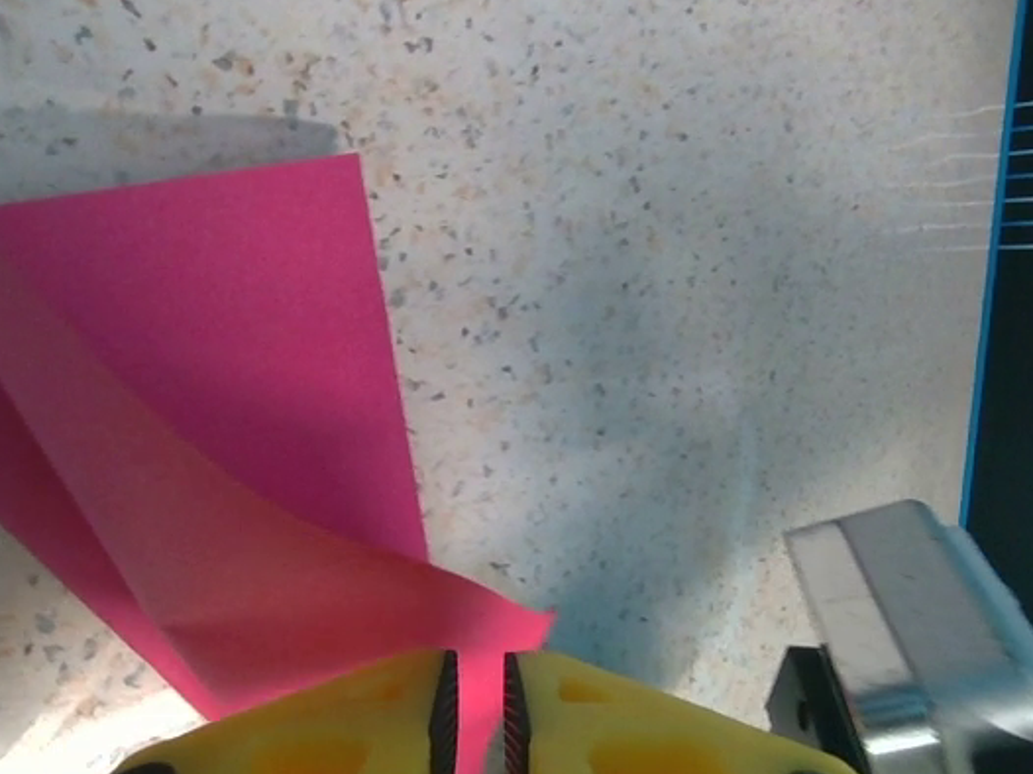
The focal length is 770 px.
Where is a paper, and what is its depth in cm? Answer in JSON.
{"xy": [146, 368], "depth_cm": 10.3}
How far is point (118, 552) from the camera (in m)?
0.102
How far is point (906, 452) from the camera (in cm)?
42.8
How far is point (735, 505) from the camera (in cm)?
25.7
